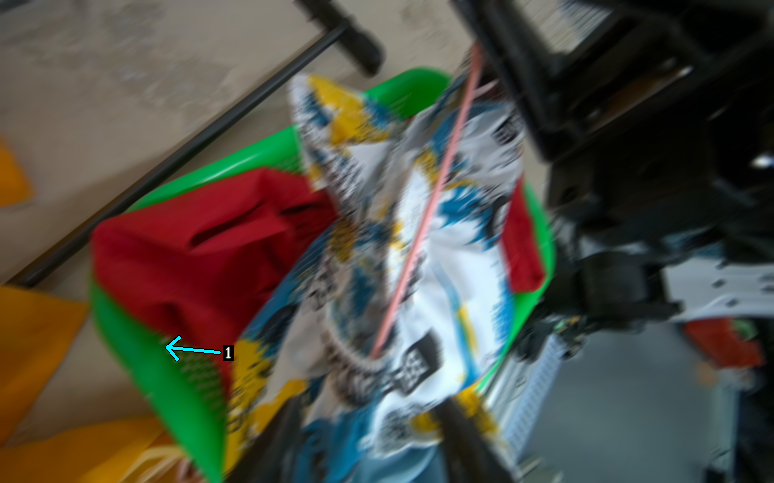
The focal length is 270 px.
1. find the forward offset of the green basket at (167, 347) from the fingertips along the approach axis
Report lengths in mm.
Around 57 mm to go.
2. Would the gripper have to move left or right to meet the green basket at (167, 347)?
Going by the photo, left.
